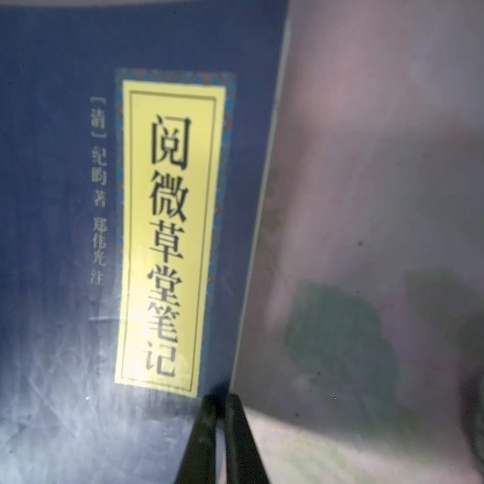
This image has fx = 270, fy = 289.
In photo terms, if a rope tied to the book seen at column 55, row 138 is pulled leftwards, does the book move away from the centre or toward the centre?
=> away from the centre
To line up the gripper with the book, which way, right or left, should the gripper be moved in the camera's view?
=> left
